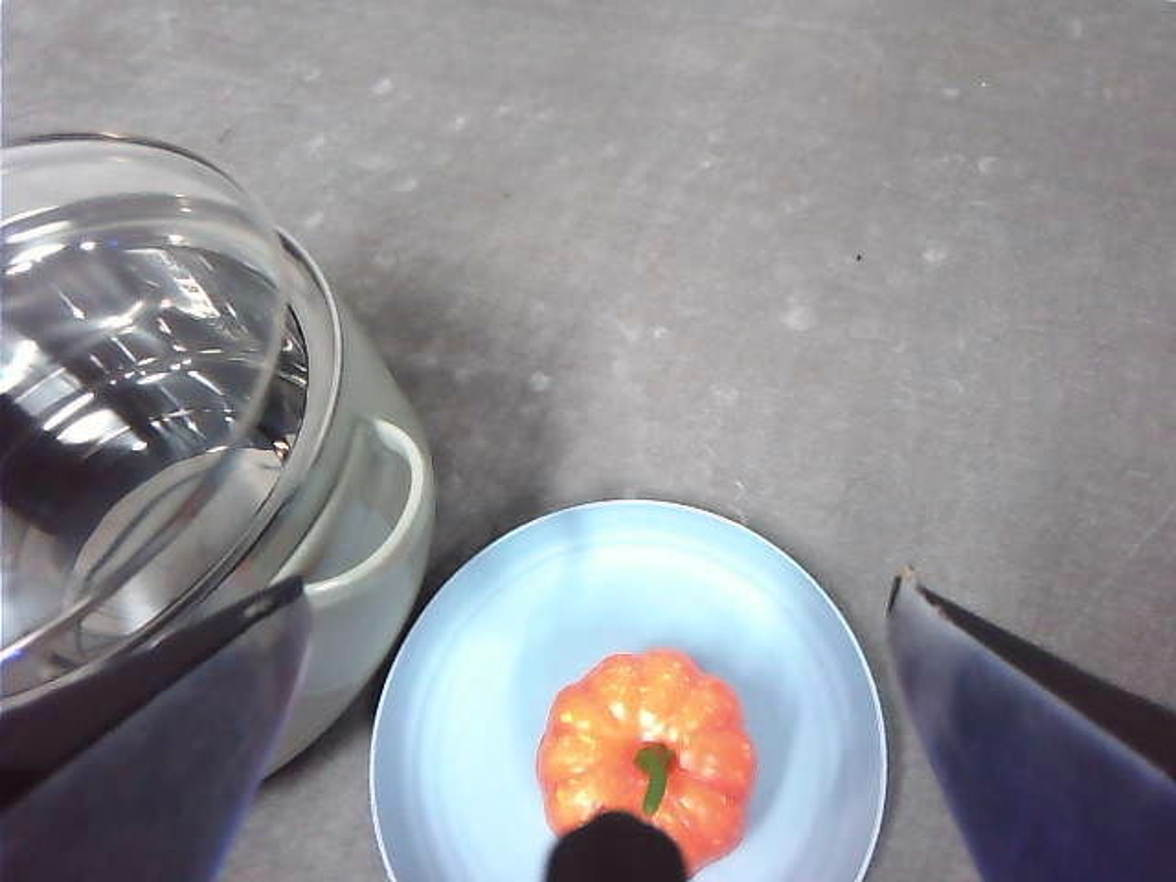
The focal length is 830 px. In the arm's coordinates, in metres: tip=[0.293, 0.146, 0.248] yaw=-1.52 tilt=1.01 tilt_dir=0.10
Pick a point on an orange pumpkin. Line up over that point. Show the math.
Orange pumpkin: at (647, 739)
Where the gripper would land: (647, 867)
Error right in the image ≈ 0.003 m
Error up in the image ≈ 0.031 m
Image right, in the arm's axes = (cos(yaw), sin(yaw)) = (cos(-1.52), sin(-1.52)) = (0.051, -0.999)
Image up, in the arm's axes = (-sin(yaw), cos(yaw)) = (0.999, 0.051)
Move = error right × image right + error up × image up = 0.003 × (0.051, -0.999) + 0.031 × (0.999, 0.051) = (0.031, -0.001) m
Goal = tip + move = (0.293, 0.146) + (0.031, -0.001) = (0.324, 0.145) m
Length of the move = √(0.031² + (-0.001)²) = 0.031 m
Lined up before the move (within 0.02 m)? 0.031 ≥ 0.02, so no
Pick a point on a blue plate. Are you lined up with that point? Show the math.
Blue plate: at (585, 583)
Where the gripper would land: (647, 867)
Error right in the image ≈ -0.024 m
Error up in the image ≈ 0.115 m
Image right, in the arm's axes = (cos(yaw), sin(yaw)) = (cos(-1.52), sin(-1.52)) = (0.051, -0.999)
Image up, in the arm's axes = (-sin(yaw), cos(yaw)) = (0.999, 0.051)
Move = error right × image right + error up × image up = -0.024 × (0.051, -0.999) + 0.115 × (0.999, 0.051) = (0.114, 0.030) m
Goal = tip + move = (0.293, 0.146) + (0.114, 0.030) = (0.407, 0.176) m
Length of the move = √(0.114² + 0.030²) = 0.118 m
Lined up (within 0.02 m)? 0.118 ≥ 0.02, so no
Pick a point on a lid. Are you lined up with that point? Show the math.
Lid: at (153, 357)
Where the gripper would land: (647, 867)
Error right in the image ≈ -0.223 m
Error up in the image ≈ 0.205 m
Image right, in the arm's axes = (cos(yaw), sin(yaw)) = (cos(-1.52), sin(-1.52)) = (0.051, -0.999)
Image up, in the arm's axes = (-sin(yaw), cos(yaw)) = (0.999, 0.051)
Move = error right × image right + error up × image up = -0.223 × (0.051, -0.999) + 0.205 × (0.999, 0.051) = (0.193, 0.233) m
Goal = tip + move = (0.293, 0.146) + (0.193, 0.233) = (0.486, 0.379) m
Length of the move = √(0.193² + 0.233²) = 0.303 m
Lined up (within 0.02 m)? 0.303 ≥ 0.02, so no
